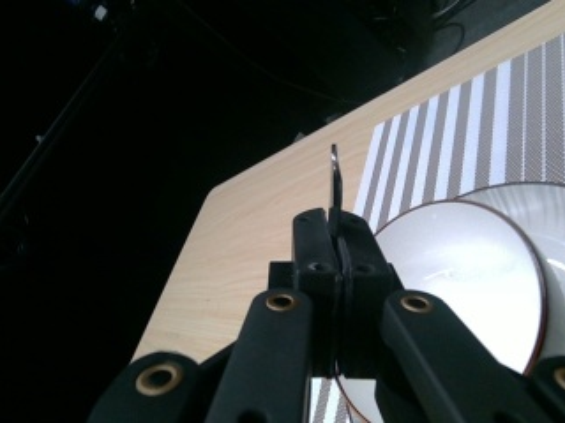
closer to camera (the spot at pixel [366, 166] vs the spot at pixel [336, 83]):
The spot at pixel [366, 166]
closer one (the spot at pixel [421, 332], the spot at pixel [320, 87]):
The spot at pixel [421, 332]
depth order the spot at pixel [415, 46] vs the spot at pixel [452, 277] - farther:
The spot at pixel [415, 46]
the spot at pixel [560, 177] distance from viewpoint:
23 centimeters
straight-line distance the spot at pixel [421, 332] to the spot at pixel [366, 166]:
36 centimeters
